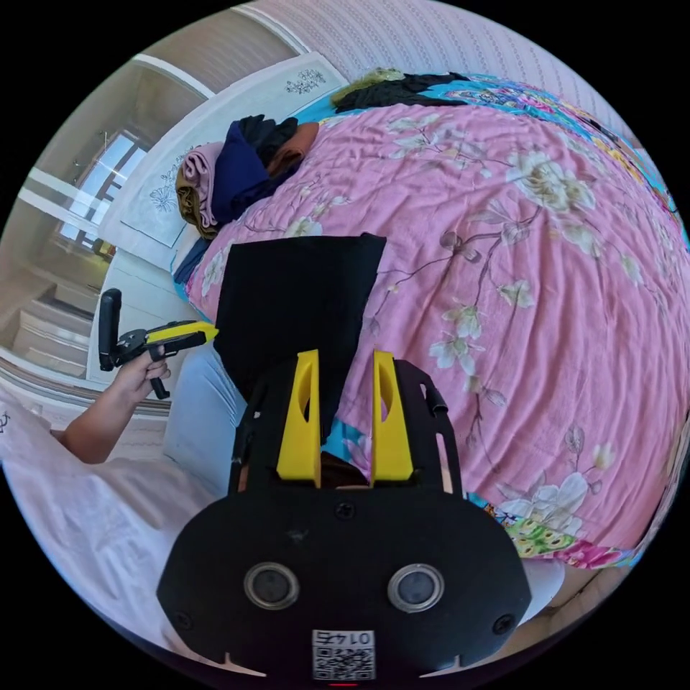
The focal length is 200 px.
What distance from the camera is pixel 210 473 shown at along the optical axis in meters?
0.227

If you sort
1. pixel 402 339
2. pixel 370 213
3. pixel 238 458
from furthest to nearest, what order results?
pixel 370 213
pixel 402 339
pixel 238 458

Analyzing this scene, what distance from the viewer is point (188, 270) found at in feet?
1.666

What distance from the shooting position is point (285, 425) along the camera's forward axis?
7.3 centimetres

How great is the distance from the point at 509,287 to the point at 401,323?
0.111m

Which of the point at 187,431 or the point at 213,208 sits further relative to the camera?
the point at 213,208

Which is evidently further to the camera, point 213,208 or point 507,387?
point 213,208

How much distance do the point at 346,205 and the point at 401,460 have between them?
311 millimetres

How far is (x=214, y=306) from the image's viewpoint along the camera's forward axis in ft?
1.219

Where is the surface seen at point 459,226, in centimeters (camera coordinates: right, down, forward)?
(12.3, -13.8, 17.5)

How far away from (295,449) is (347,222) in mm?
270

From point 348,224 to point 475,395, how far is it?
24.6cm

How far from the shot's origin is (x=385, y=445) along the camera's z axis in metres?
0.067

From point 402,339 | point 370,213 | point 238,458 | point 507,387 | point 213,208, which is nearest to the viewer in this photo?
point 238,458

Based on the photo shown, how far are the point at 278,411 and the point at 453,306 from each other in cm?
16.4

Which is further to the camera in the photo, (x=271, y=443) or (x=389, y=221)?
(x=389, y=221)

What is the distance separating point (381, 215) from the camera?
0.219m

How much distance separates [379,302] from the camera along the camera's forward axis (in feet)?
0.642

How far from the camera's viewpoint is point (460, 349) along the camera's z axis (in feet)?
0.505

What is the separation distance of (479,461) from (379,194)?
0.331 m

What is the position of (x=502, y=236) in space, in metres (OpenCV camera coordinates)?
(0.160, -0.120, 0.151)

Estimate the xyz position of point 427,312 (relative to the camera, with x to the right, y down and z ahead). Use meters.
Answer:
(0.073, -0.036, 0.174)

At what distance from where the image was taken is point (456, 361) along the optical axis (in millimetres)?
153
